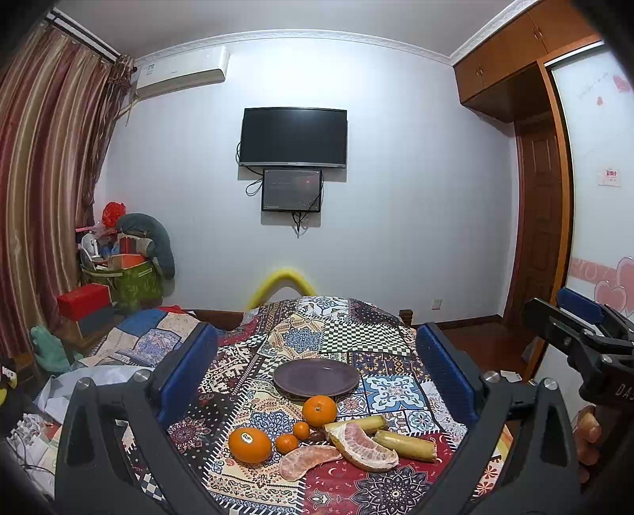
In this photo, of the yellow foam bumper at (283, 273) and the dark small fruit at (317, 437), the one closer to the camera is the dark small fruit.
As for the patterned tablecloth at (380, 341) and the empty purple plate at (317, 376), the farther away is the patterned tablecloth.
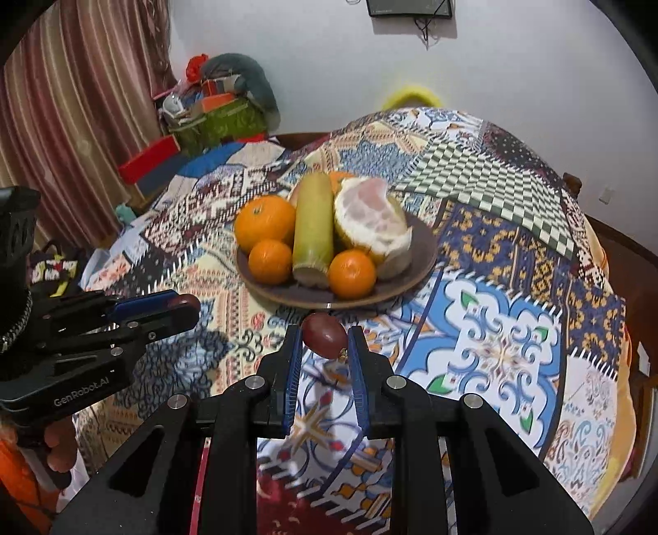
In this photo, of the plate at (284, 290) and the grey cushion at (258, 81), the one closer to the camera is the plate.
As for the round table at (514, 342) and the spot at pixel (213, 81), the farther away is the spot at pixel (213, 81).
